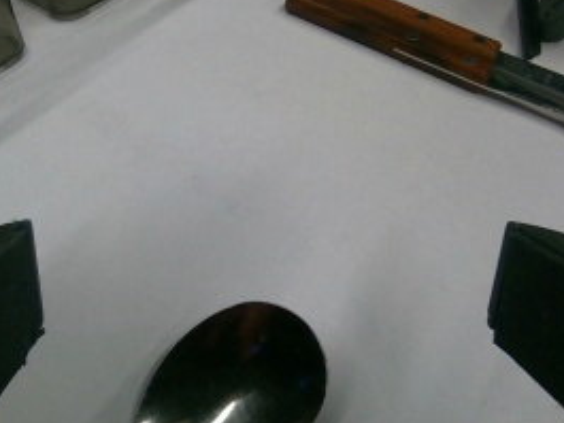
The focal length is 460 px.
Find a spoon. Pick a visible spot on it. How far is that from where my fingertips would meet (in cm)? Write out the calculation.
Where the fingertips would meet: at (262, 236), depth ≈ 11.4 cm
Spoon: at (237, 385), depth ≈ 11.1 cm
Forward = object depth - fingertip depth = 11.1 - 11.4 = -0.3 cm
Right of the fingertips ≈ -0.6 cm
Down from the fingertips ≈ 3.6 cm
Distance = √(forward² + right² + down²) = √((-0.3)² + (-0.6)² + 3.6²) = 3.7 cm
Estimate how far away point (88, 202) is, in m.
0.156
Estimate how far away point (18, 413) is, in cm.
11.7
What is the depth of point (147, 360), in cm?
12.7
